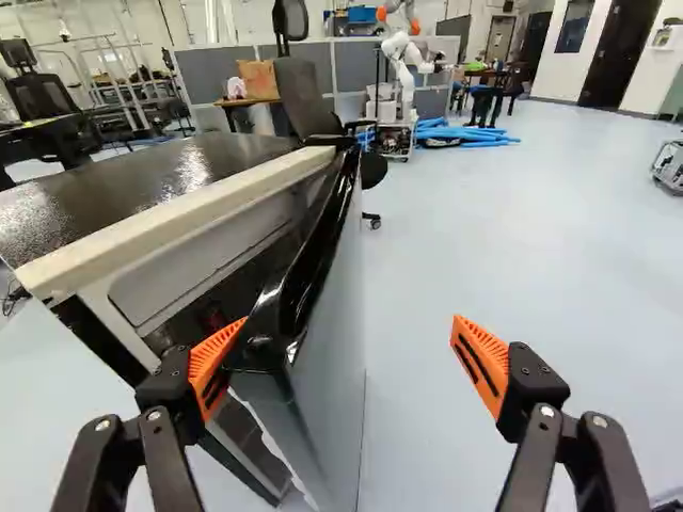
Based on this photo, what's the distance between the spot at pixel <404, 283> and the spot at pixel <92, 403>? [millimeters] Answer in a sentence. Measured in 3D, the distance from the spot at pixel <404, 283> to the spot at pixel <92, 403> is 1373 mm.
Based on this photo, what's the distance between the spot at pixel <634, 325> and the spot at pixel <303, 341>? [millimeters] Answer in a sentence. Measured in 3D, the distance from the spot at pixel <634, 325> to the spot at pixel <303, 341> is 1568 mm.
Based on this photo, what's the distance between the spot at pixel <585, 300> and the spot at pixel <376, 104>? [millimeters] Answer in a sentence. Measured in 3D, the distance from the spot at pixel <585, 300> to the spot at pixel <376, 104> is 2688 mm.
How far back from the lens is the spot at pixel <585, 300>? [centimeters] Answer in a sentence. Along the camera's viewing axis, the spot at pixel <585, 300> is 120.1 cm out.
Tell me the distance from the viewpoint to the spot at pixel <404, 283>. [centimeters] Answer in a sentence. The spot at pixel <404, 283> lies at roughly 134.3 cm from the camera.
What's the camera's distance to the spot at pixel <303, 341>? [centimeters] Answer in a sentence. In camera coordinates, the spot at pixel <303, 341> has a depth of 15.4 cm.
